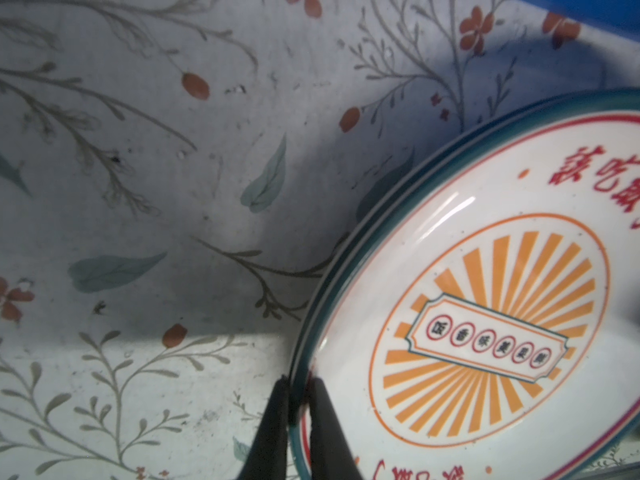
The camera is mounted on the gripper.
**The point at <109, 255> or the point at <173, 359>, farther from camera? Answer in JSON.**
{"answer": "point at <173, 359>"}

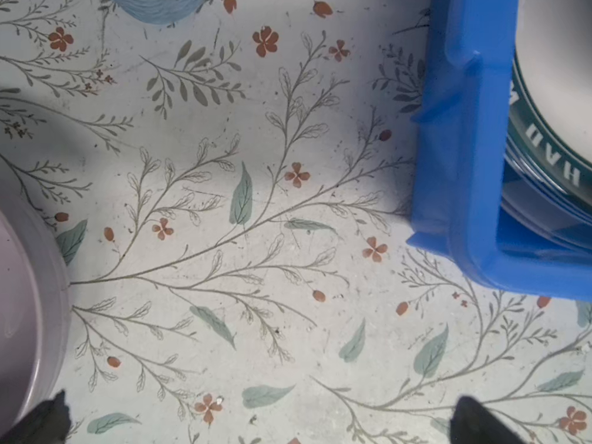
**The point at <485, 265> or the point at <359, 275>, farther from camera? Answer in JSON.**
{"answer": "point at <359, 275>"}

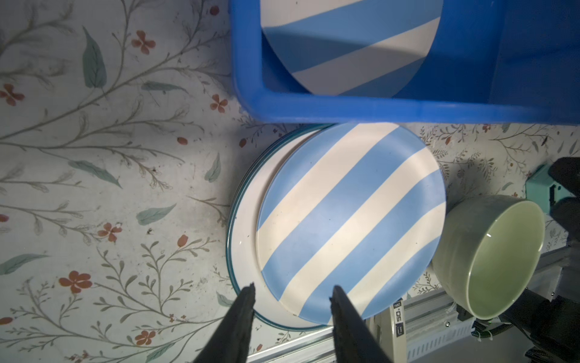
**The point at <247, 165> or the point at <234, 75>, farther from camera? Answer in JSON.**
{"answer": "point at <247, 165>"}

